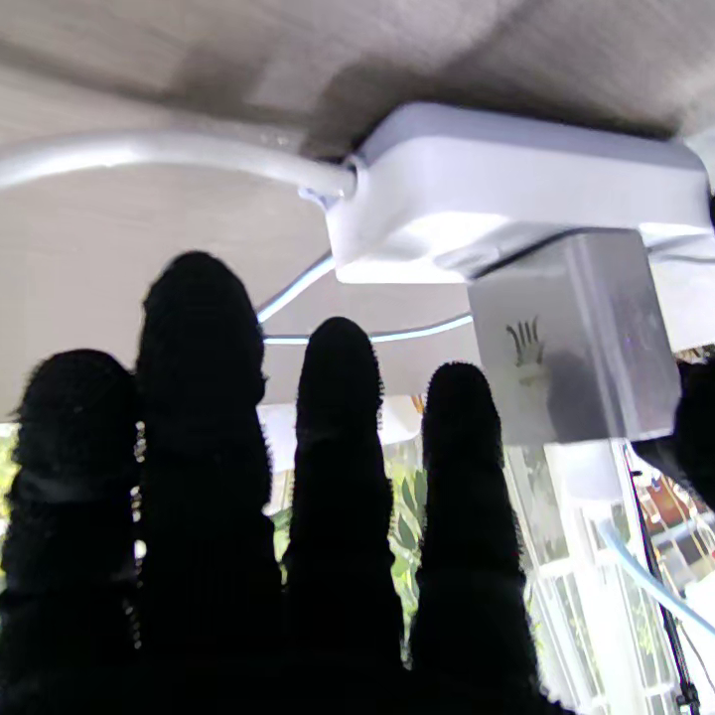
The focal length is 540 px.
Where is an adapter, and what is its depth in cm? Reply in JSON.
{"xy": [569, 338], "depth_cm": 14.3}
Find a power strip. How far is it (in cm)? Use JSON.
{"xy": [520, 179], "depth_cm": 12.7}
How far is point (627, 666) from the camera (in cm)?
100.9
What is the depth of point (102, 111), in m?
0.111
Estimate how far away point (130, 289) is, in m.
0.210
